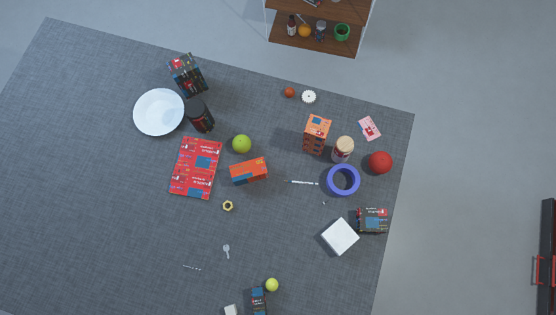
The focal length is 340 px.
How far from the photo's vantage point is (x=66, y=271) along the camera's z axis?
3.686 ft

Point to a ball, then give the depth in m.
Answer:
[271,284], 1.052 m

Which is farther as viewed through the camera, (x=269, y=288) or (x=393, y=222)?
(x=393, y=222)

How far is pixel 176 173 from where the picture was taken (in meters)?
1.19

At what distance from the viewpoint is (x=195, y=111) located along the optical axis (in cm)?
111.2

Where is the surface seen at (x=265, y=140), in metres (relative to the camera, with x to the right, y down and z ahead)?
(-0.046, -0.060, 1.227)

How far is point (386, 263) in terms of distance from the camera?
1721 mm

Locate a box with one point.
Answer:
[372,220]

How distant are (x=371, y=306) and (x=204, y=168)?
0.71 metres

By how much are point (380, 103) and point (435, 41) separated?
1.779 ft

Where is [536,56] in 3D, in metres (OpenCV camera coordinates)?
(1.531, -0.601, 2.017)

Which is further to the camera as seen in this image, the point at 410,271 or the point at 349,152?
the point at 410,271

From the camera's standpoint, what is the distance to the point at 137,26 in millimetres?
2177

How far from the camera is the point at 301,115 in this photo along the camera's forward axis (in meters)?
1.25

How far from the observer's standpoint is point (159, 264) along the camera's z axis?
3.672 feet

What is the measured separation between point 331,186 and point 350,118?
0.28 meters

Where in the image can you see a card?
(368, 128)

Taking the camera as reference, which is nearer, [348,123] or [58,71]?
[348,123]

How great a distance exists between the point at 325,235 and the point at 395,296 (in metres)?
0.86

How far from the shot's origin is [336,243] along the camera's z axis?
1072mm
